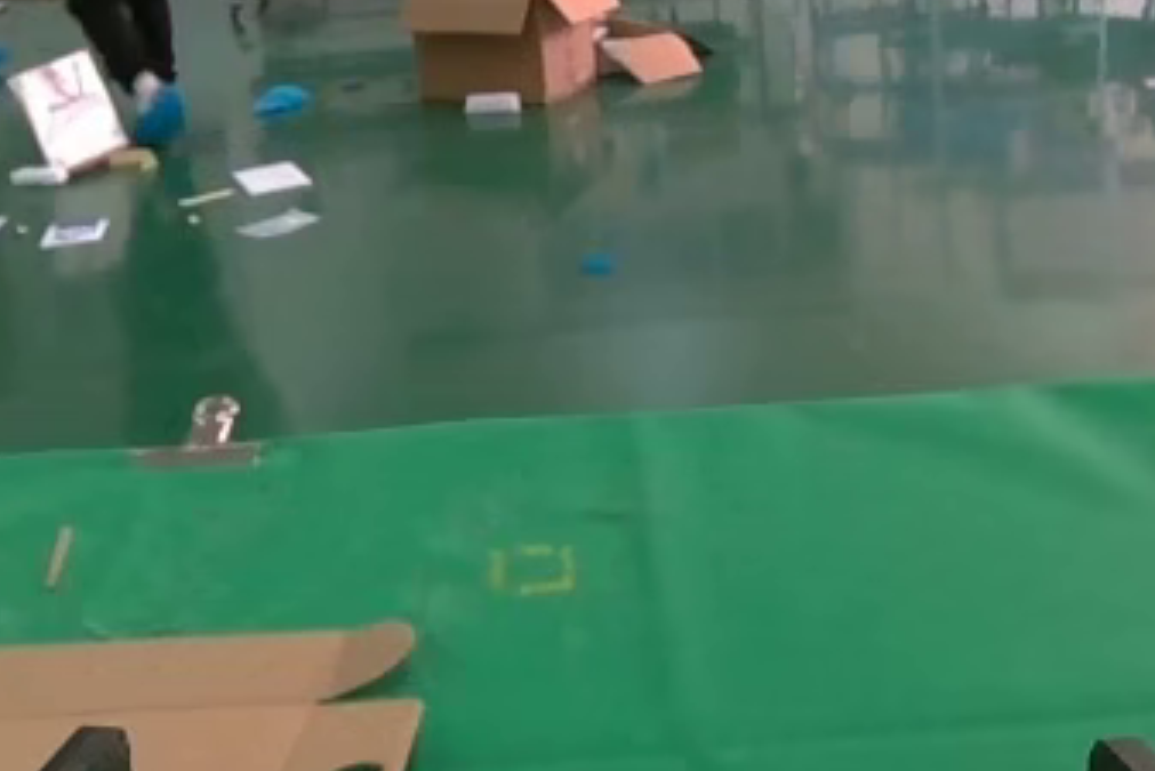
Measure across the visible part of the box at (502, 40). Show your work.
Actual size ≈ 60.7 cm
Edge pixels: (414, 47), (595, 34)
Size in the image = √((595 - 414)² + (47 - 34)²) = 181 px
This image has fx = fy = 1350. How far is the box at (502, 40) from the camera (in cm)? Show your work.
Depth = focal length × actual size / size in the image = 1350 × 60.7 / 181 = 452.7 cm
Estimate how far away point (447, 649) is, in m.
0.574
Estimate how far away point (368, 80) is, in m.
5.256
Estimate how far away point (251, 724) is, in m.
0.525
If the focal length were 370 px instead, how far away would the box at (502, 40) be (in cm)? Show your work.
Depth = focal length × actual size / size in the image = 370 × 60.7 / 181 = 124.1 cm
